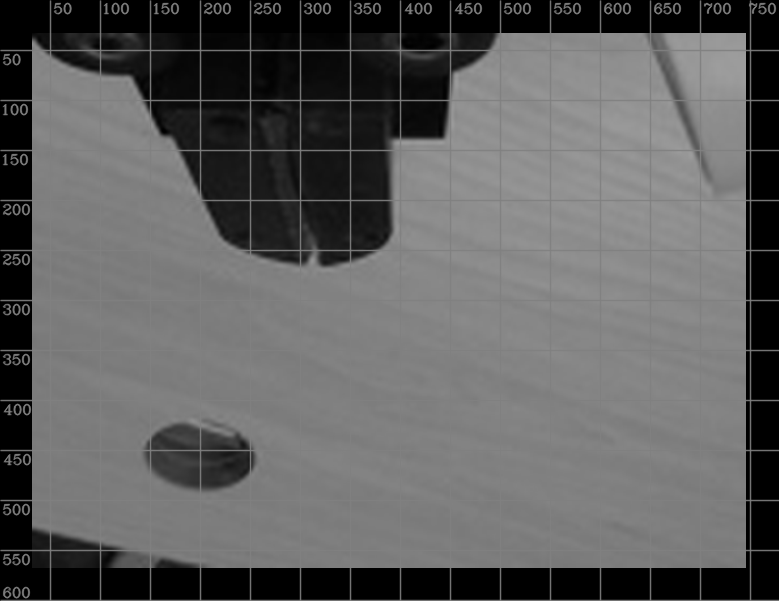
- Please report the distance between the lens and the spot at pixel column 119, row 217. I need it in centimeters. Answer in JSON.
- {"estimate_cm": 34}
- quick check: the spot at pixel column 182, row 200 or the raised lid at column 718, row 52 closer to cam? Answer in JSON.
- {"estimate": "raised lid at column 718, row 52"}
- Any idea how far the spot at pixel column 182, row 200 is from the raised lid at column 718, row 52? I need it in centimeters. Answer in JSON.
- {"estimate_cm": 26}
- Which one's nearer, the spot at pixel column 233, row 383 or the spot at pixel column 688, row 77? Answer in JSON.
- {"estimate": "spot at pixel column 688, row 77"}
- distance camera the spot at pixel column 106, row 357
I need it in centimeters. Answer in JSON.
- {"estimate_cm": 38}
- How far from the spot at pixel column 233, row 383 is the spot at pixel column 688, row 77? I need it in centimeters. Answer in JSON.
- {"estimate_cm": 32}
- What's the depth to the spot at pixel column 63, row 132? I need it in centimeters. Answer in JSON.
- {"estimate_cm": 31}
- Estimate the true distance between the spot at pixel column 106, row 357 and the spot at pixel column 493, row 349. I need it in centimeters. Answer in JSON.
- {"estimate_cm": 16}
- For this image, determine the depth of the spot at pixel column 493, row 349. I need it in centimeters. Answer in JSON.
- {"estimate_cm": 39}
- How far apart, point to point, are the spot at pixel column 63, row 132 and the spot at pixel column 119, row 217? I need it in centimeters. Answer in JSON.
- {"estimate_cm": 4}
